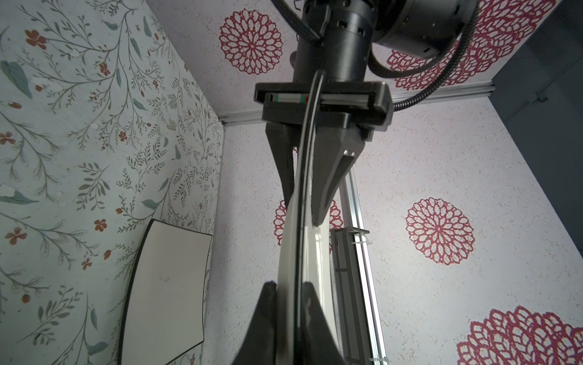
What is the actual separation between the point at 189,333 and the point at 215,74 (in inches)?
25.09

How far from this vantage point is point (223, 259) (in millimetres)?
606

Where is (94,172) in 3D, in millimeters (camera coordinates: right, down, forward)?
(-260, -5, 272)

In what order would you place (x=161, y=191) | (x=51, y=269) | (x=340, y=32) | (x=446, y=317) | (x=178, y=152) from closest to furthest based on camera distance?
(x=340, y=32) → (x=51, y=269) → (x=161, y=191) → (x=178, y=152) → (x=446, y=317)

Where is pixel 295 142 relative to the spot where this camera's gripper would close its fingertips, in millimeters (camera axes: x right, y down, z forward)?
(6, -76, 67)

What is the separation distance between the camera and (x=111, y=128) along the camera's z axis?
0.301 meters

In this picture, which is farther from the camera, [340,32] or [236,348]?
[236,348]

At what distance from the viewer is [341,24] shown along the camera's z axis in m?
0.140

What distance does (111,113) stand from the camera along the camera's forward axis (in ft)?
0.997

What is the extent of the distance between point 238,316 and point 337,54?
2.018ft

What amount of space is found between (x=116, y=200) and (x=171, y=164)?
14.3 centimetres

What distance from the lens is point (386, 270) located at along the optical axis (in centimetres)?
54.4

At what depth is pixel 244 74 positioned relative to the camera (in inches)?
25.29

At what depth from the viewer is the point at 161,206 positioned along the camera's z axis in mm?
391

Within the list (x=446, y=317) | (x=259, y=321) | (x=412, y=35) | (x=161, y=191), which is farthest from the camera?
(x=446, y=317)

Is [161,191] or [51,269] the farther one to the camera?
[161,191]

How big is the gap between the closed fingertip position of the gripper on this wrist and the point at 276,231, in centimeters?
53.9

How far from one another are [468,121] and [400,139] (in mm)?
224

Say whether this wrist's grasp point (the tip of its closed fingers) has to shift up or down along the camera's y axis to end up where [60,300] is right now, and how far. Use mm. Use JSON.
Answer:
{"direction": "down", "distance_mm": 77}

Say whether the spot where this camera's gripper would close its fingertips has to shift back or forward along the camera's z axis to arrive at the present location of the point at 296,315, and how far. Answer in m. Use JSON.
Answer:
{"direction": "back", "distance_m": 0.021}

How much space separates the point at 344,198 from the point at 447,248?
29.1 cm

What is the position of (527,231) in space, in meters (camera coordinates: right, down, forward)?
(0.627, 0.132, 0.535)

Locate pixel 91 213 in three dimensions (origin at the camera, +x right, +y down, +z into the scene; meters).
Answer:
(-0.256, 0.044, 0.263)

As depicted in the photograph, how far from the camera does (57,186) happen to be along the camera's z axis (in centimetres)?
23.0

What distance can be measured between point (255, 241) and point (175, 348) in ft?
0.950

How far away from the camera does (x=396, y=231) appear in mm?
579

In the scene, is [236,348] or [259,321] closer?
[259,321]
